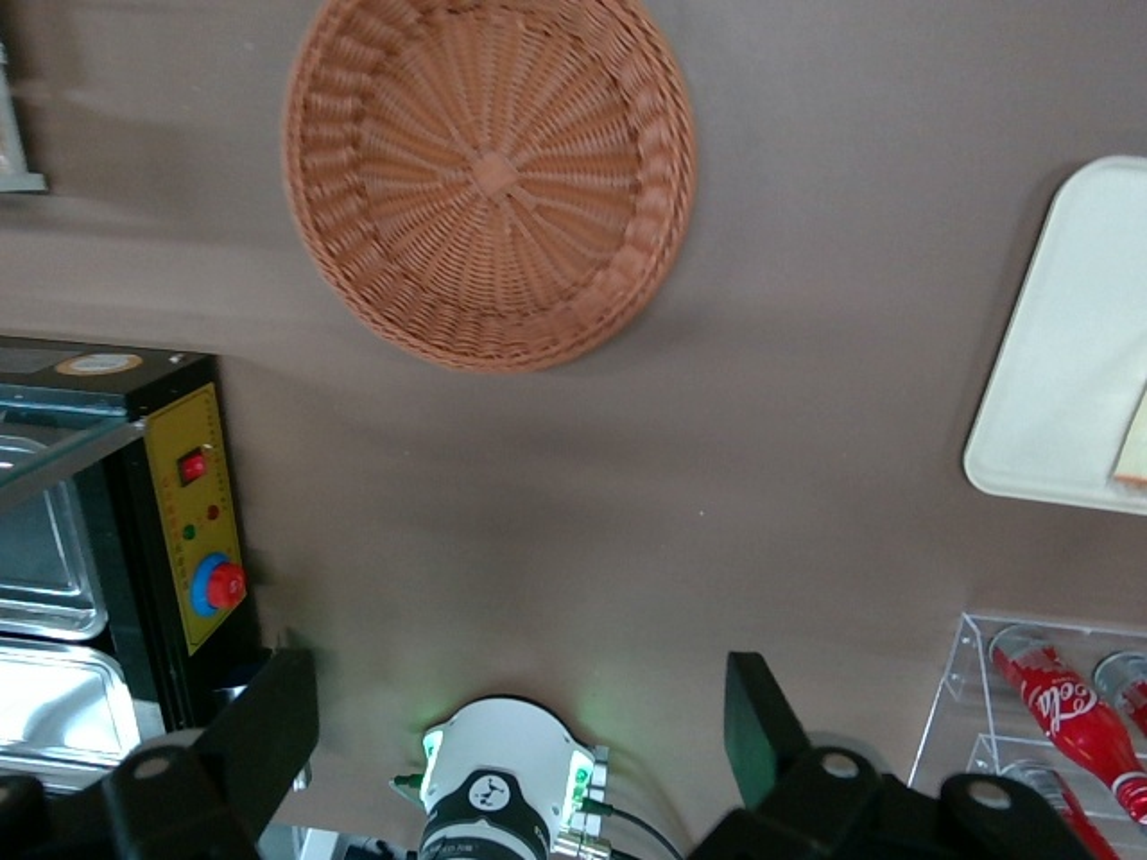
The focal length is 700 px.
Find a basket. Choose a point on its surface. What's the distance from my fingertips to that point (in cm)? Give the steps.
Where the fingertips would meet: pixel (526, 662), depth ≈ 16.3 cm
Basket: pixel (491, 169), depth ≈ 53.0 cm
Forward = object depth − fingertip depth = 53.0 − 16.3 = 36.7 cm
Right of the fingertips ≈ -5.4 cm
Down from the fingertips ≈ -25.9 cm
Straight-line distance = √(forward² + right² + down²) = √(36.7² + (-5.4)² + (-25.9)²) = 45.2 cm
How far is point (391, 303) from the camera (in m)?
0.55
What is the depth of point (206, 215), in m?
0.57
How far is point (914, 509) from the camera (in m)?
0.61
